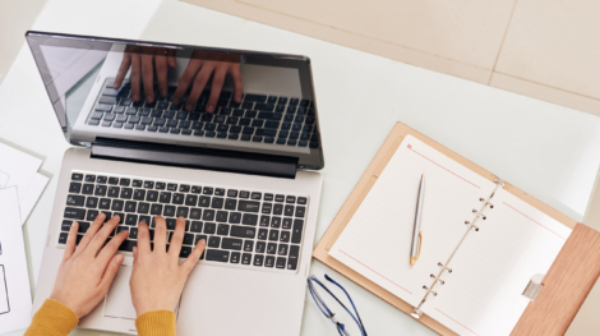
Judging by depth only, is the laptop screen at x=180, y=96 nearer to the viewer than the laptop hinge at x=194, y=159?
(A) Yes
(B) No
A

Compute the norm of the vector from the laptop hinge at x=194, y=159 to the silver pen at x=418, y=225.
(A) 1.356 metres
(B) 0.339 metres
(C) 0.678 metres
B

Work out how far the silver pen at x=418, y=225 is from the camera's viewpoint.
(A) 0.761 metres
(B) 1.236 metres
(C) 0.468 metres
A

